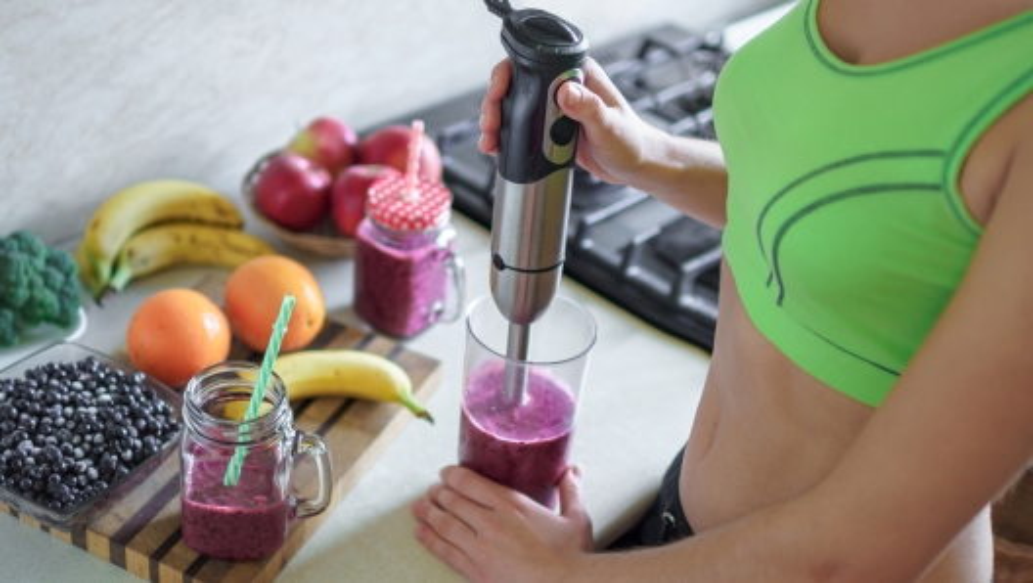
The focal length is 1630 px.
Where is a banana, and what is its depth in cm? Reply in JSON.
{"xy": [341, 380], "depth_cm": 128.5}
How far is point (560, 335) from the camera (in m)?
1.264
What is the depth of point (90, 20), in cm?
134.7
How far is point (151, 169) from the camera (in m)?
1.489
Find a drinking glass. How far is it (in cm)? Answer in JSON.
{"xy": [523, 396], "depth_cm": 118.6}
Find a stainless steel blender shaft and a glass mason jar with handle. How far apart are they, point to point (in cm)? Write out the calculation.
Stainless steel blender shaft: at (527, 259), depth ≈ 111.4 cm
Glass mason jar with handle: at (261, 470), depth ≈ 112.7 cm
Gap in the image plane ≈ 23.5 cm
Depth gap = 112.7 - 111.4 = 1.3 cm
Straight-line distance = √(gap in the image plane² + depth gap²) = √(23.5² + 1.3²) = 23.5 cm
